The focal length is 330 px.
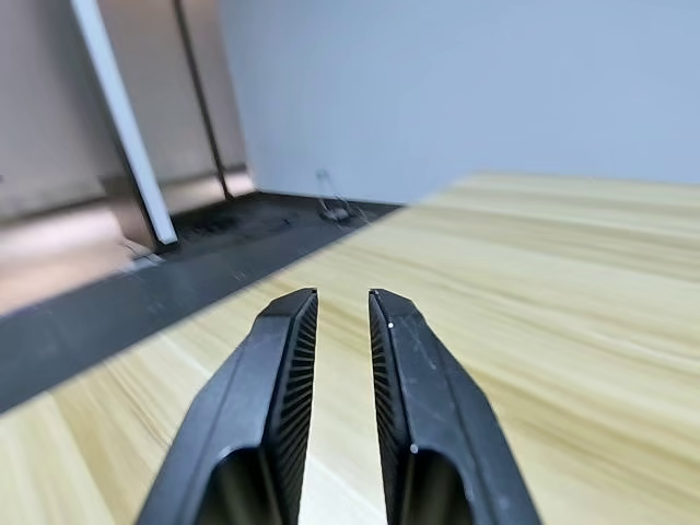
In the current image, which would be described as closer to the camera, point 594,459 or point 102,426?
point 594,459

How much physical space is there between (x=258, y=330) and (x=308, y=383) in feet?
0.061

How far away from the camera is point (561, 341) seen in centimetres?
25.3

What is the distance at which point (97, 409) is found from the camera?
24.6 cm

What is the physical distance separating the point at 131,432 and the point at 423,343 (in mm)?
245

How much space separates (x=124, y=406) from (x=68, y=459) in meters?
0.044

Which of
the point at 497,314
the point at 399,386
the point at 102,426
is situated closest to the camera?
the point at 399,386

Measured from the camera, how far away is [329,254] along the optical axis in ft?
1.503

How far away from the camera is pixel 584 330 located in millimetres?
261

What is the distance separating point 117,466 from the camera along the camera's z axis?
0.203 meters

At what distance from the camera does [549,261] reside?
369mm

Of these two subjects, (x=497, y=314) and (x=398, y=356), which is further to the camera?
(x=497, y=314)

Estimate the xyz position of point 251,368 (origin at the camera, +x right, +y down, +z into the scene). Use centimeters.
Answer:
(-1.9, 1.7, 6.3)

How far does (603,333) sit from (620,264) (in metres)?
0.137

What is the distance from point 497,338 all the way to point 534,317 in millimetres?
46

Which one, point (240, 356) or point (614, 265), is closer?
point (240, 356)

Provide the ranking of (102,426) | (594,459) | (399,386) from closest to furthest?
(399,386) → (594,459) → (102,426)

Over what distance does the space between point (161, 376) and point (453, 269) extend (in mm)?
306

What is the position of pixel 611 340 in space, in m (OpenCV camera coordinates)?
(0.193, 0.045, 0.247)

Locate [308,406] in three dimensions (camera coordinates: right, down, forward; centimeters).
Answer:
(-1.1, 3.0, 7.9)

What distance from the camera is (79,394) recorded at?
261mm

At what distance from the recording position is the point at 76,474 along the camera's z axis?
7.88 inches

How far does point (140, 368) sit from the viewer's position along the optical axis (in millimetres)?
283
